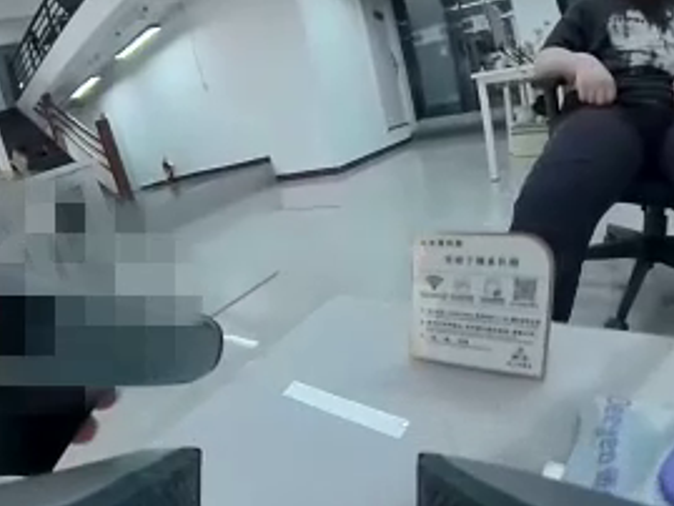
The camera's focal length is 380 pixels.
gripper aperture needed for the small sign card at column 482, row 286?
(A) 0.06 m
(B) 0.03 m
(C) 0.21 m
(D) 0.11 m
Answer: D
